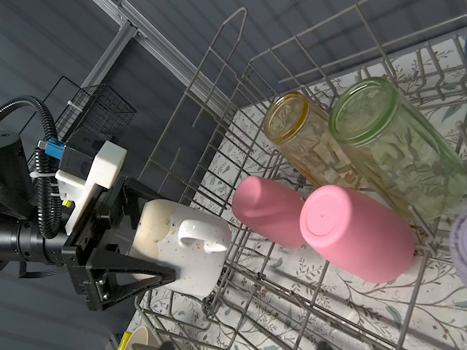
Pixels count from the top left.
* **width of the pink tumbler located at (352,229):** 2.7 inches
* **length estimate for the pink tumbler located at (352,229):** 4.8 inches
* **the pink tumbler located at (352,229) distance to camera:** 9.8 inches
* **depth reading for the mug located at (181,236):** 11.2 inches
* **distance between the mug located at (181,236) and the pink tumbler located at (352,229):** 6.3 inches
